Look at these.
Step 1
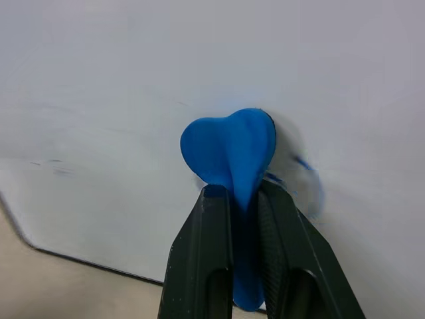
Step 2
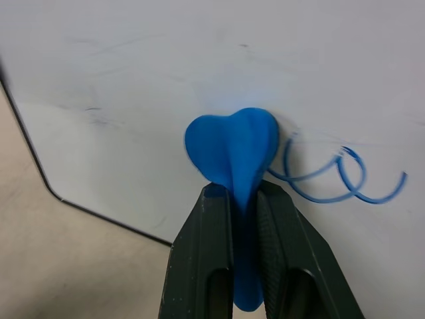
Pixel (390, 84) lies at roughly 7.6 centimetres from the camera.
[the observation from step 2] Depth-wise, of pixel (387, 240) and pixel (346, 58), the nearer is pixel (346, 58).
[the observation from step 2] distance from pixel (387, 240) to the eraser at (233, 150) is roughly 7.0 centimetres
